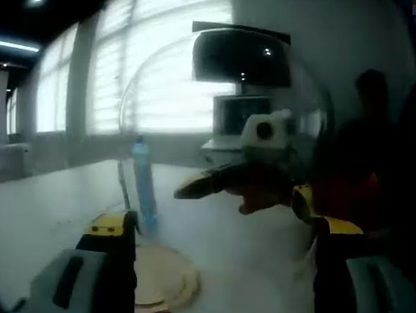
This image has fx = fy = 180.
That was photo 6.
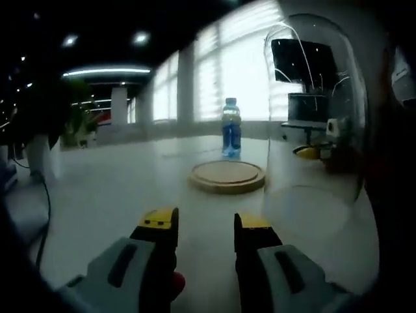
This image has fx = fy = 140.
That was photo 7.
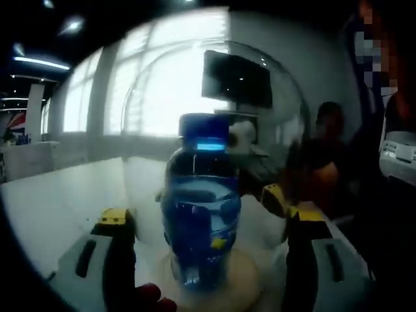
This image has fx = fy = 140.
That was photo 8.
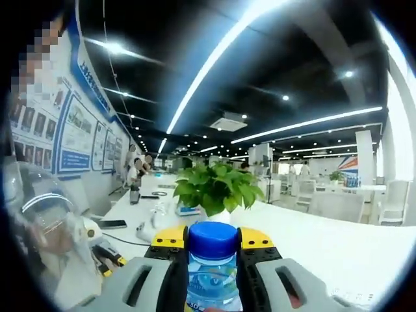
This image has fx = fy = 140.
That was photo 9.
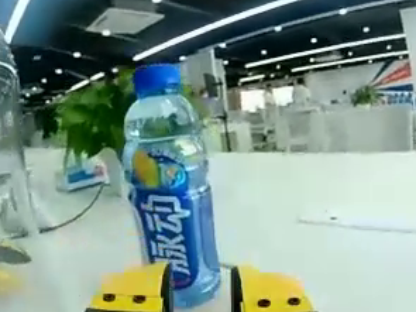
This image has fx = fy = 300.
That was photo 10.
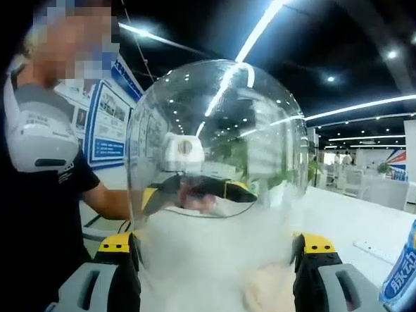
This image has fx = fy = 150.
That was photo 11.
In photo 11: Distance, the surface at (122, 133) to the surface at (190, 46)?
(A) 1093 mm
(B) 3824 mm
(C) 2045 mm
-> C
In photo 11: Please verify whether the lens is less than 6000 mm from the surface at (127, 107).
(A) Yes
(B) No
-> A
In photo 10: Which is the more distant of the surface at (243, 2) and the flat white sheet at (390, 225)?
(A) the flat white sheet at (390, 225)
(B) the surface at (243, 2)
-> B
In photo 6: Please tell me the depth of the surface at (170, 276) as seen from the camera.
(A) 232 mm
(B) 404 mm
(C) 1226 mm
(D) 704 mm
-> A
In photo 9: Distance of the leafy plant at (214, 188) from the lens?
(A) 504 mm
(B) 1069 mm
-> A
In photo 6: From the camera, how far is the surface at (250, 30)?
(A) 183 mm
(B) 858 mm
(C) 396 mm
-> B
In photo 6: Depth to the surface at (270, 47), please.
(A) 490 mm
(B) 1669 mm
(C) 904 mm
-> C
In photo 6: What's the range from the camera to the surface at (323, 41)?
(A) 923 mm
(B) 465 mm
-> A
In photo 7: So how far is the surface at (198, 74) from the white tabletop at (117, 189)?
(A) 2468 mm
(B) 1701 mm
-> A
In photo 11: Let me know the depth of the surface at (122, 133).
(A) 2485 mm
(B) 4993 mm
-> A
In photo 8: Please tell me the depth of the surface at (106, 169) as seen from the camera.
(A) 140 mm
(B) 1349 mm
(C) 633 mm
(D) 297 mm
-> C
